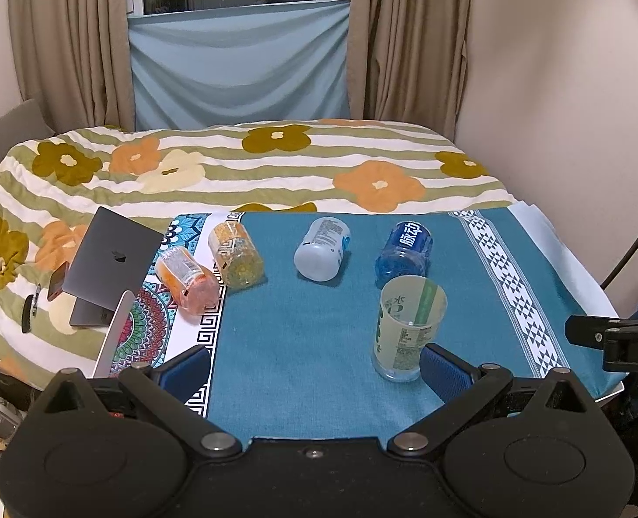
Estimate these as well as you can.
How far off is the pale green cup @ <406, 326> from whoever took this picture?
A: 14 cm B: 7 cm C: 26 cm
-> C
quick check: the wall @ <561, 101> or the spot at pixel <350, 72> closer to cam?
A: the spot at pixel <350, 72> B: the wall @ <561, 101>
-> B
Tell me how far into the scene the grey laptop @ <107, 263> sits, measured from the camera.
A: 110 cm B: 60 cm C: 364 cm D: 200 cm
-> B
i need the depth for the blue cloth @ <304, 363>
A: 34 cm B: 16 cm
-> A
From where the camera sits, does the patterned mat @ <147, 320> lie nearer than the flowered bedspread @ <278, 167>?
A: No B: Yes
-> B
How much farther than the spot at pixel <220, 266> is the spot at pixel <223, 129> from the camera?
A: 79 cm B: 115 cm C: 247 cm D: 169 cm
-> A
Find the real distance, not the image one, between the spot at pixel <86, 472> and the pale green cup @ <406, 326>.
A: 12 cm B: 52 cm C: 6 cm D: 25 cm
-> D
Straight-line distance, the patterned mat @ <147, 320> to the grey laptop @ <107, 263>?
A: 34 cm B: 56 cm
-> A
